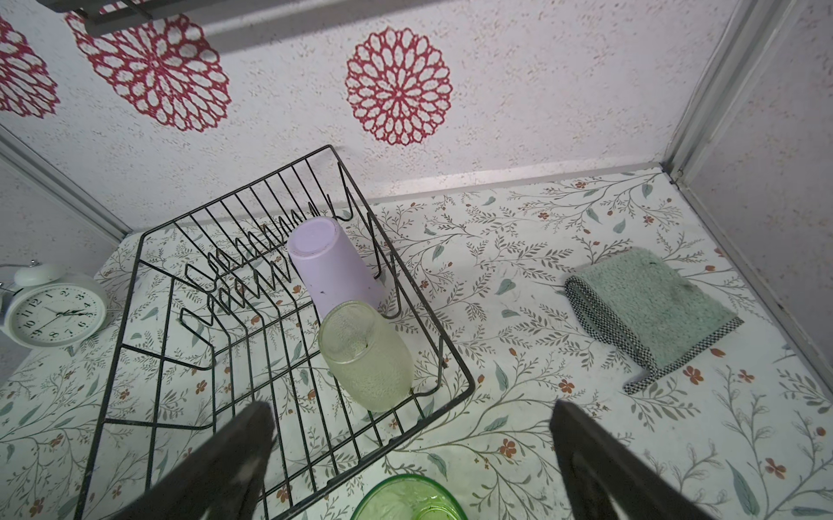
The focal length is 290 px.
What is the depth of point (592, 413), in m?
0.304
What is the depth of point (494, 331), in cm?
37.6
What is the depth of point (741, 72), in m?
0.386
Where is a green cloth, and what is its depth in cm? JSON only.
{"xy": [637, 306], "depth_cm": 34.3}
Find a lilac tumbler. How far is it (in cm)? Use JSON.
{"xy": [331, 268], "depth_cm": 31.5}
